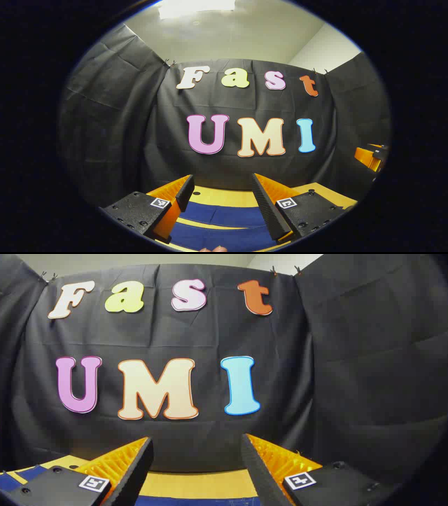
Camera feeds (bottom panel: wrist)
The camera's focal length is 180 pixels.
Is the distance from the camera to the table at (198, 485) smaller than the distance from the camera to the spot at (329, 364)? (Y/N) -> Y
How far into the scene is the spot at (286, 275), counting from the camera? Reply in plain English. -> 38.0 inches.
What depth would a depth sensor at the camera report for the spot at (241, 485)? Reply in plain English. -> Estimated at 24.7 inches.
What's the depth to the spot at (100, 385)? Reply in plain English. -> Somewhere near 26.4 inches.
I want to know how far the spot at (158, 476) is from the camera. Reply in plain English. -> 26.6 inches or so.
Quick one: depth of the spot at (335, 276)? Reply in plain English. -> It's about 27.7 inches away.
